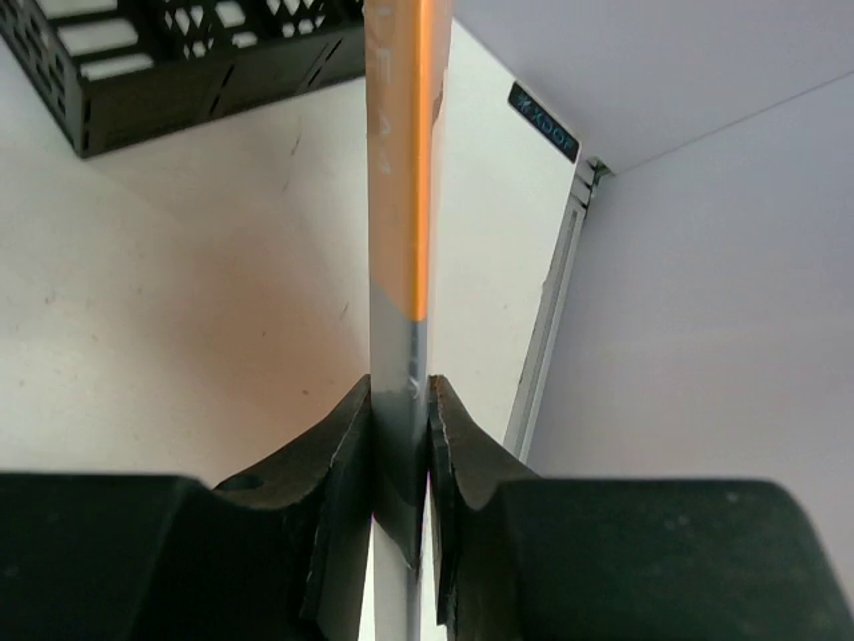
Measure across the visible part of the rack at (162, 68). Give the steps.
Real size ≈ 22.6 cm
Opposite edges: (28, 78), (355, 78)
Size in the image = 355 - 28 = 327 px
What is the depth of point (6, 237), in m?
0.292
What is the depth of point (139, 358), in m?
0.321
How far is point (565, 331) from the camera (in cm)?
57.6
